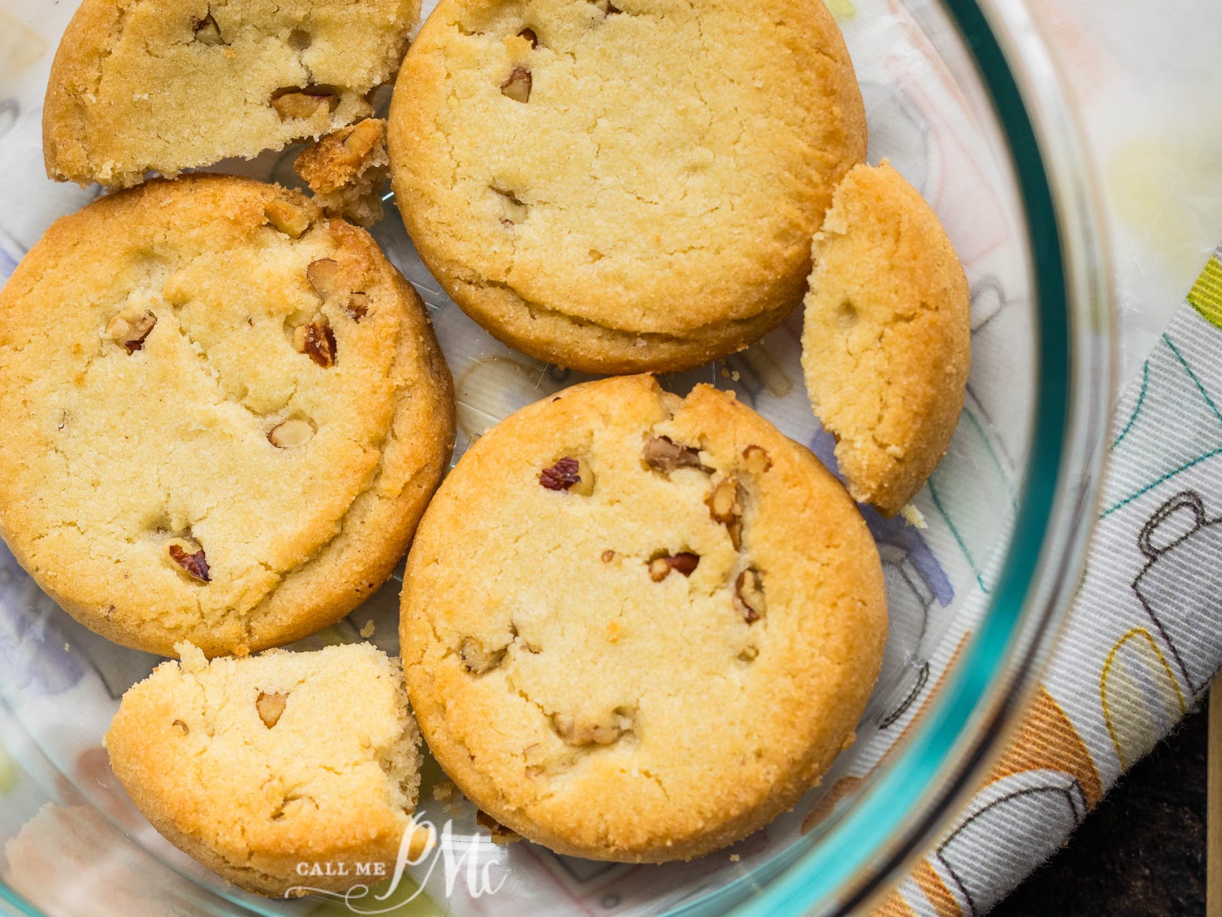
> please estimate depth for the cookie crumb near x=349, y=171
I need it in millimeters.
The depth is 224 mm.
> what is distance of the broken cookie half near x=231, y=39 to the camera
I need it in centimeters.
Estimated at 22.2 cm.
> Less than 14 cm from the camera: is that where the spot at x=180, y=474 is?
no
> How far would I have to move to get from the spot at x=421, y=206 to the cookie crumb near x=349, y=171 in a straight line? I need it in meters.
I get 0.011 m.
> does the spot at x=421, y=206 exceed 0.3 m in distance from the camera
no
